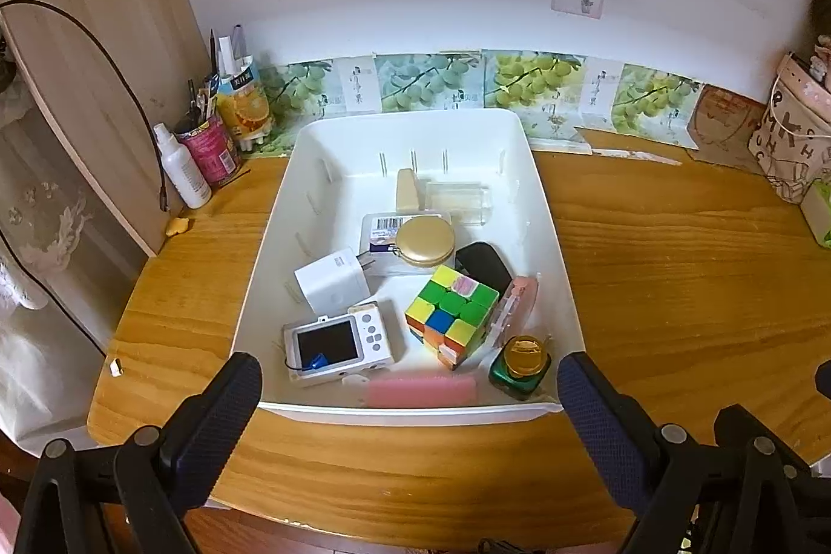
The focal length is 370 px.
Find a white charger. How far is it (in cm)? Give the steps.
Location: (331, 282)
Endpoints: (305, 298), (363, 271)
Size in pixels = sqrt((363 - 305)^2 + (298 - 271)^2) = 64 px
True size: about 5.2 cm
Distance from the camera = focal length * true size / size in pixels = 370 * 5.2 / 64 = 30.1 cm
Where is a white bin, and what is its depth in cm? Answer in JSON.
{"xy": [345, 162], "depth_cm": 40.9}
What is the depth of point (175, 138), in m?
0.37
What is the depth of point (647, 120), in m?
0.45
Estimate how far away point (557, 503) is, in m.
0.21
